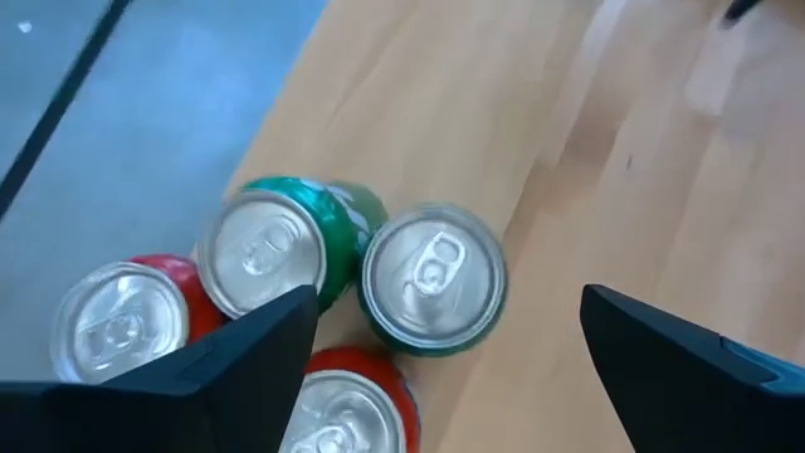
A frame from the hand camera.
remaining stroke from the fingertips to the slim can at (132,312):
4.6 cm.
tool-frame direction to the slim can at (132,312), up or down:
Down.
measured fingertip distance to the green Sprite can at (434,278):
4.7 cm.
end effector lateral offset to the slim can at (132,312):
12.2 cm to the left.
